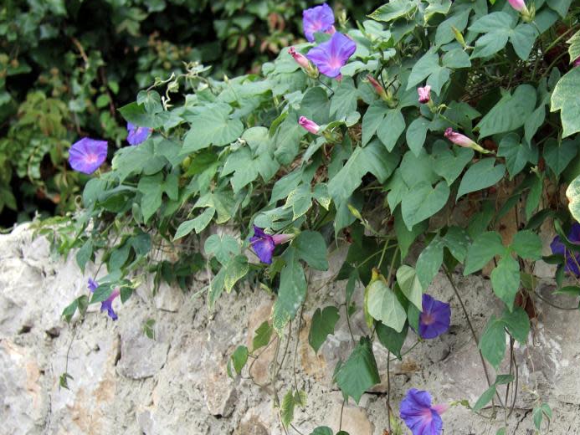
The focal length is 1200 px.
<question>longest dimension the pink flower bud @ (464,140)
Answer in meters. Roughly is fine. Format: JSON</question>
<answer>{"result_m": 0.06}</answer>
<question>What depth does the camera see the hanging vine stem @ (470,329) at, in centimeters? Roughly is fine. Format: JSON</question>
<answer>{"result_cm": 172}</answer>
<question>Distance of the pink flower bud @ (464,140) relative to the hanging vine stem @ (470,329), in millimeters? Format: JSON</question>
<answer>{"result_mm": 293}</answer>
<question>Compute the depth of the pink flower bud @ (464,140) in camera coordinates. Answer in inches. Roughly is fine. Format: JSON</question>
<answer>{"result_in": 62}</answer>
